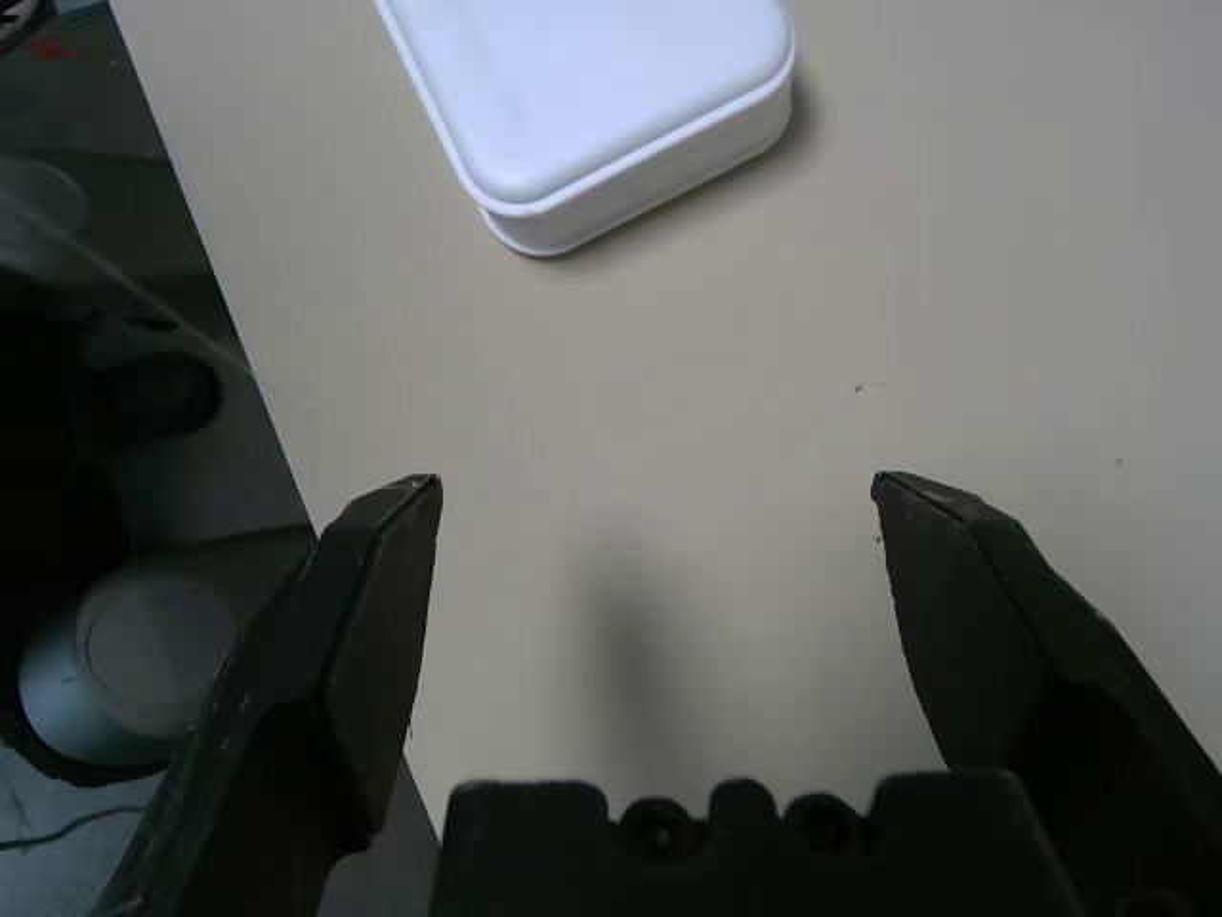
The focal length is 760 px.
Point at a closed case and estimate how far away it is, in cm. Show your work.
Position in the image: (611, 86)
Edge pixels: (436, 128), (783, 128)
Size in the image = 783 - 436 = 347 px
Physical size: about 9.0 cm
Depth = focal length * physical size / size in the image = 760 * 9.0 / 347 = 19.7 cm
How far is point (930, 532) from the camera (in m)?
0.10
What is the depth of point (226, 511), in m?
1.06
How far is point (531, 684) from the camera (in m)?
0.17
